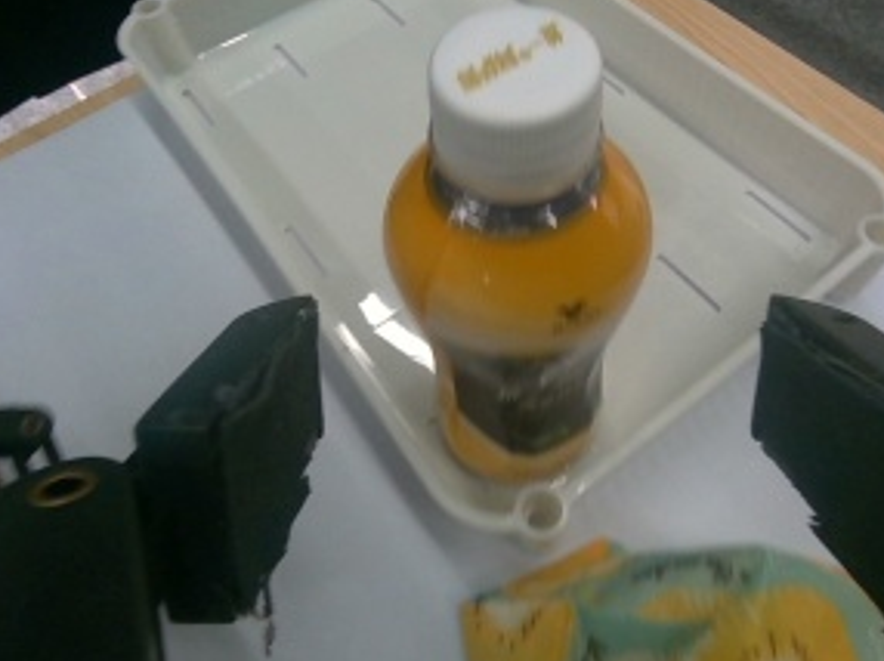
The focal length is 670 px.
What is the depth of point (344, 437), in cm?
25.8
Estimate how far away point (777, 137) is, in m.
0.28
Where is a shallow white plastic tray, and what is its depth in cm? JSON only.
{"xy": [279, 50], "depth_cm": 36.9}
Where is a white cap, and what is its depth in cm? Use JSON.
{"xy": [517, 60], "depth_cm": 11.7}
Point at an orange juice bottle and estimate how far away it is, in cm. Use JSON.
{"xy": [517, 223], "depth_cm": 13.1}
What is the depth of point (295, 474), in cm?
8.5
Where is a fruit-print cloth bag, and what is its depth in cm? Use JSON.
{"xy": [731, 610], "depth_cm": 16.5}
